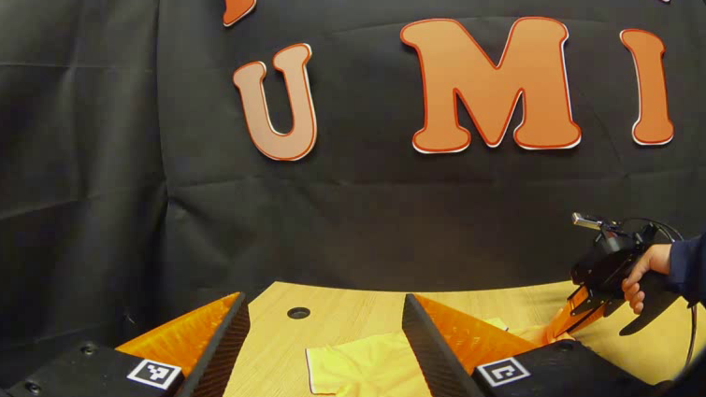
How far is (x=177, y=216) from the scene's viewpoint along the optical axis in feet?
2.725

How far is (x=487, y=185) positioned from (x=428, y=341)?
56.6 cm

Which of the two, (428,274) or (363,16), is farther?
(428,274)

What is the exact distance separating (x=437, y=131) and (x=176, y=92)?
2.641 feet

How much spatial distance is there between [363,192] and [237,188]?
1.192ft

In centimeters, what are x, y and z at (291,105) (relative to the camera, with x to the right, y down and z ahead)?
(-15.0, -26.1, 69.1)

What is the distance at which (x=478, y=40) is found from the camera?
0.511m

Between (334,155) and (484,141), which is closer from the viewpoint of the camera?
(484,141)

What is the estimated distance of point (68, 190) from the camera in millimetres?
505

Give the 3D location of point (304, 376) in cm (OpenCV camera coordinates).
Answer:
(-7.4, 36.2, 43.7)

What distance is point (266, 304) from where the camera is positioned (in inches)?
27.92

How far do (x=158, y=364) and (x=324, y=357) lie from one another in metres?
0.514

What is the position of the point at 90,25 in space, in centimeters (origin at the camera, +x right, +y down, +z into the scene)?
(-81.0, -59.4, 49.6)

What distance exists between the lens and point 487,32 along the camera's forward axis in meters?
0.498

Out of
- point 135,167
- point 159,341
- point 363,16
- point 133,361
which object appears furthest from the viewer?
point 135,167

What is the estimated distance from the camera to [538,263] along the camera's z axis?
626 millimetres

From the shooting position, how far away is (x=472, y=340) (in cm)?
10.7

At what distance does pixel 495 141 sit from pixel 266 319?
682mm

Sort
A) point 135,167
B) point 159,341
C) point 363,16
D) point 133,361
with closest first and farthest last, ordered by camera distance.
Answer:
point 133,361 → point 159,341 → point 363,16 → point 135,167

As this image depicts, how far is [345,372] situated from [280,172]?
1.839ft

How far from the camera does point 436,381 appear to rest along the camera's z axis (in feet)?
0.323

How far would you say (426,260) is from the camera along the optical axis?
2.325 ft

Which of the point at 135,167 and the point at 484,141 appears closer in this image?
the point at 484,141
